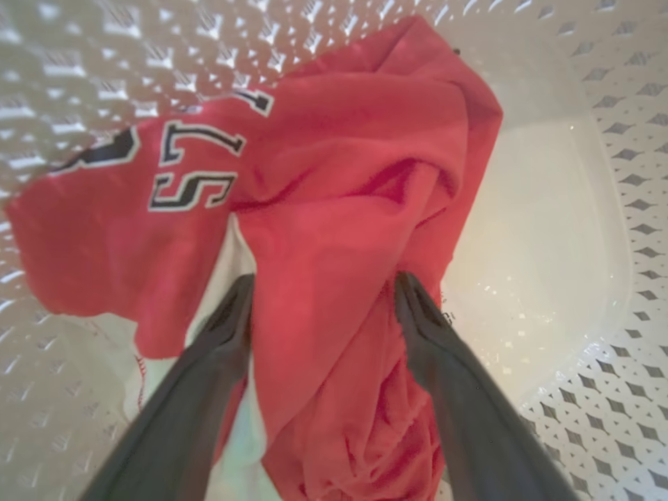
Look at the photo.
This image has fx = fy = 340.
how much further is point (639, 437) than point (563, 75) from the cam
It's 2.8 centimeters farther away.
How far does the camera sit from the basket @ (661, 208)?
I'd say 12.5 centimeters.
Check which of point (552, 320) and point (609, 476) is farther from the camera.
Looks like point (552, 320).
